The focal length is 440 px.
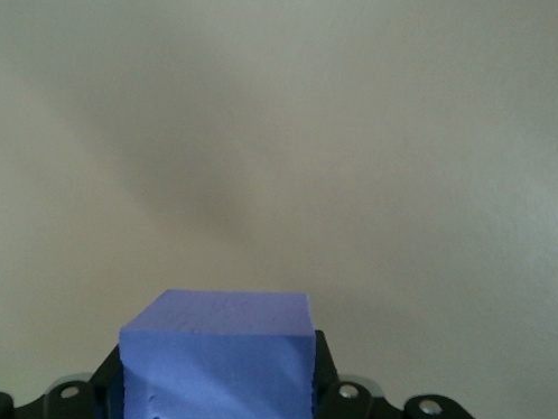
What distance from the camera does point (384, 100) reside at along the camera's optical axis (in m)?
0.264

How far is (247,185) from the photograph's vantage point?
0.964ft

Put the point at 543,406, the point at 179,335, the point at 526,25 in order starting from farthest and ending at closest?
the point at 543,406 → the point at 526,25 → the point at 179,335

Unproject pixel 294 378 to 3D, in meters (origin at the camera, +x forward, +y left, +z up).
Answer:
(0.127, -0.004, -0.049)

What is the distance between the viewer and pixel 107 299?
13.46 inches

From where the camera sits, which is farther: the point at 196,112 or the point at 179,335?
the point at 196,112

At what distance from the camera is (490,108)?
10.05 inches

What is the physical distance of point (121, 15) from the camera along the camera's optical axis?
0.275 meters

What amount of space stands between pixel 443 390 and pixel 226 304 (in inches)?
8.76

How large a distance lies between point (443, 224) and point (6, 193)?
1.065 feet

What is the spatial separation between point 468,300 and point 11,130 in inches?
13.67

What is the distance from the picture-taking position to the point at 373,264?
29.5 centimetres

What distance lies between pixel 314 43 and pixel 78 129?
0.578 ft

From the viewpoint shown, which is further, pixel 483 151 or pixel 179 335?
pixel 483 151

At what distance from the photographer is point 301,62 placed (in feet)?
0.870

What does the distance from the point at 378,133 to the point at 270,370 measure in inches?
7.17

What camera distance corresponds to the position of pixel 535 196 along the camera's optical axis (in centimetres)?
26.5

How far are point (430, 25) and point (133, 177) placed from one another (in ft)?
0.705

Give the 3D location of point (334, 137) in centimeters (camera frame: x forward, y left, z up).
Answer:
(27.5, -3.4, 4.5)

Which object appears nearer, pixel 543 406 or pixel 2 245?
pixel 543 406

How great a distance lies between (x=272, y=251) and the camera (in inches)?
11.98

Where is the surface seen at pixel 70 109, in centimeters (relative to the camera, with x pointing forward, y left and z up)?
(30.0, 15.0, 7.2)

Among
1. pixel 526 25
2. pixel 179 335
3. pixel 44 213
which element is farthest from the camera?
pixel 44 213
